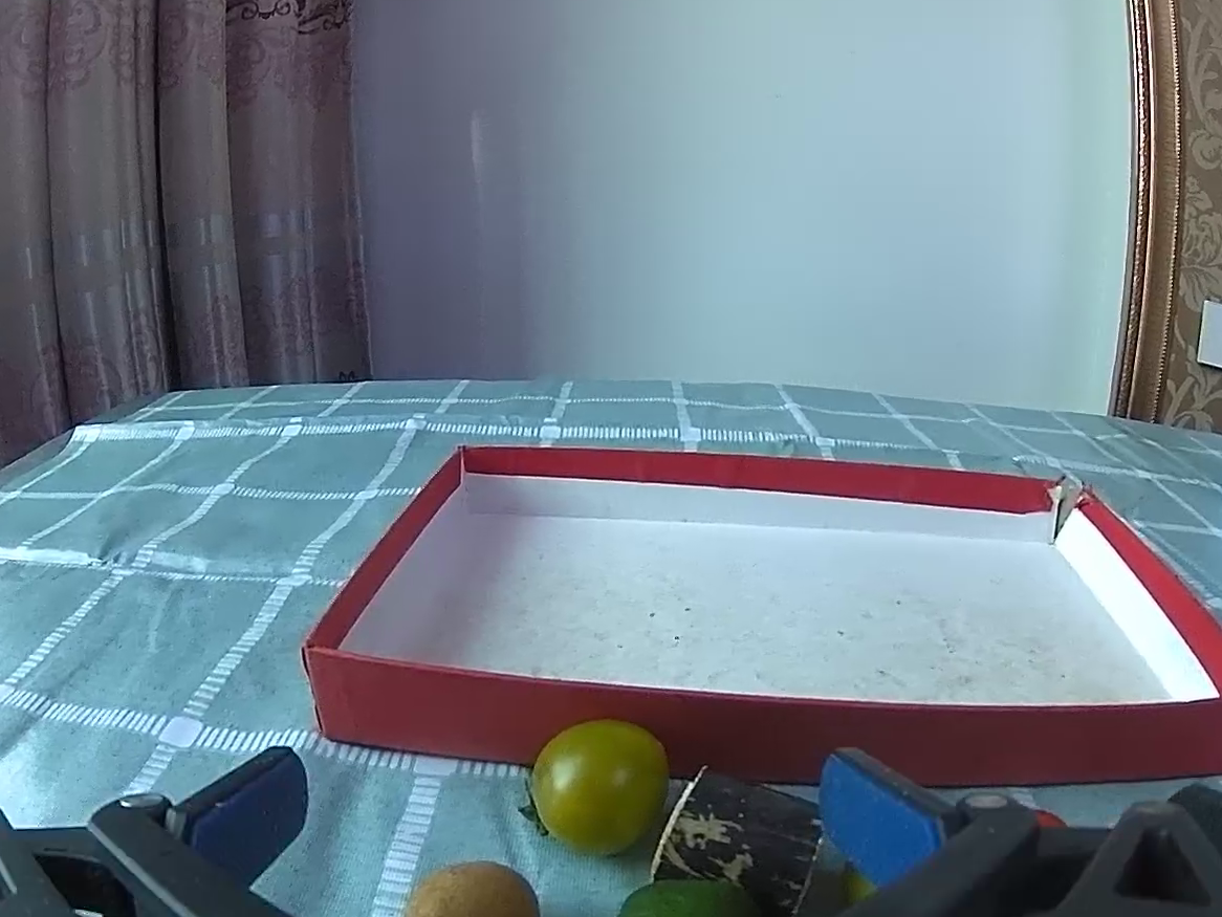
Prompt: If you cut the picture in two and binned the half with the part of the red tray at (798, 735), which half, right or left, did you bin?
Response: right

Prompt: Which way should the camera turn, right or left, for the red tray at (798, 735) to leave the frame before whatever is at the centre of the current view does?
Response: left

